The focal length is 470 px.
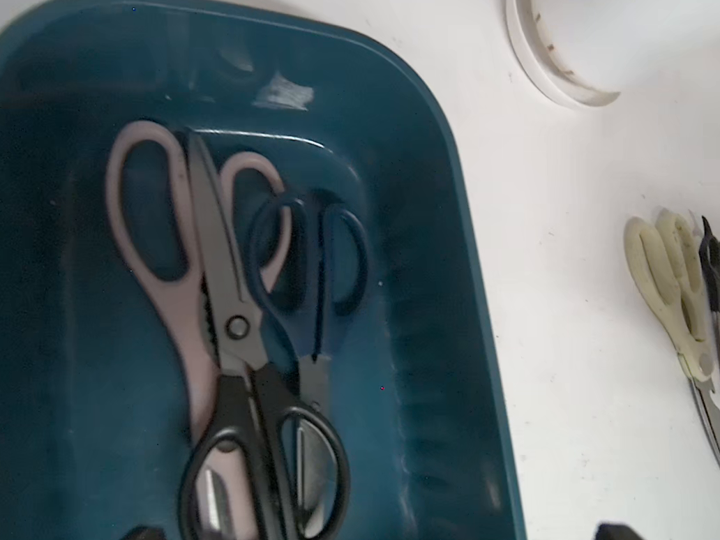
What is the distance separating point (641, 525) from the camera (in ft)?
0.976

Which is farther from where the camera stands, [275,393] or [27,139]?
[275,393]

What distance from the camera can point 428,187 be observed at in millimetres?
209

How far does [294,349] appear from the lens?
0.675 feet

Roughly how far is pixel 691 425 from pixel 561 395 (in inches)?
5.49

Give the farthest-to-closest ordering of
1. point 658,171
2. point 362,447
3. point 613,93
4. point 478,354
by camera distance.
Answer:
point 658,171, point 613,93, point 362,447, point 478,354

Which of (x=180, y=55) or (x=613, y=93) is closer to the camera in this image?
(x=180, y=55)

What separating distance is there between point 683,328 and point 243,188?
0.332 meters

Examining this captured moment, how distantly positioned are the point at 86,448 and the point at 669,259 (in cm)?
39.6

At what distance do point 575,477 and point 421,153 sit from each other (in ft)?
0.694

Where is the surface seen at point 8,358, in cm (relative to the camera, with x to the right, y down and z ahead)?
(-9.6, 2.3, 13.3)

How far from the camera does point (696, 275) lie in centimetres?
36.8

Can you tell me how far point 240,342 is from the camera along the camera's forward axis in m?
0.193

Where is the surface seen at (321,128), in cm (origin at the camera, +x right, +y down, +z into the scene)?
(-1.8, -6.4, 22.8)

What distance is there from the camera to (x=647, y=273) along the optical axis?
0.343 m

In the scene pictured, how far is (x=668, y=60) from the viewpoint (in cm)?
28.7

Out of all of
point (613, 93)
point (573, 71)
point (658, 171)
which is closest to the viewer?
point (573, 71)

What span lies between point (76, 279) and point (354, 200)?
12.5cm

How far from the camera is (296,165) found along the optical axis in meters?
0.232

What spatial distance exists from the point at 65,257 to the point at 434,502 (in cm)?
18.2

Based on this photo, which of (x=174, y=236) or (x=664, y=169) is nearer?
(x=174, y=236)

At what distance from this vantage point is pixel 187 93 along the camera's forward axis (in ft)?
0.647

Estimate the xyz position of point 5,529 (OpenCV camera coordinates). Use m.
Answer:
(-0.087, 0.060, 0.119)
